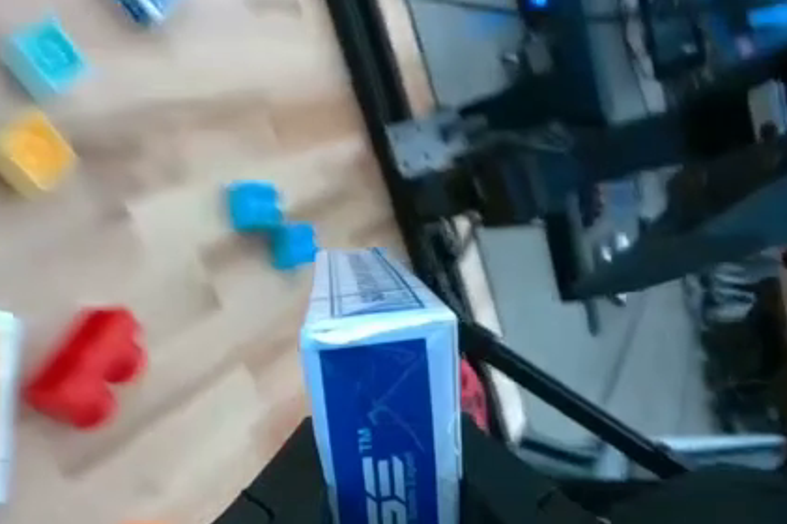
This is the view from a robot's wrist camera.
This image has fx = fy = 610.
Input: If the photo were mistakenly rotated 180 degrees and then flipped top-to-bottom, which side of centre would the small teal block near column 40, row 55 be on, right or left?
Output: Right.
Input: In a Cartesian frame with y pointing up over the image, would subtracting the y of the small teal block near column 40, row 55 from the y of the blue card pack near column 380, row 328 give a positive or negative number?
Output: Negative.
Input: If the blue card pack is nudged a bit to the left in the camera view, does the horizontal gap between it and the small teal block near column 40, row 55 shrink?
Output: Yes.
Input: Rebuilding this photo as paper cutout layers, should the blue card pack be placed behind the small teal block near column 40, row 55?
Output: No.
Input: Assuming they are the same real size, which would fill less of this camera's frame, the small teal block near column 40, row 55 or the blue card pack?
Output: The small teal block.
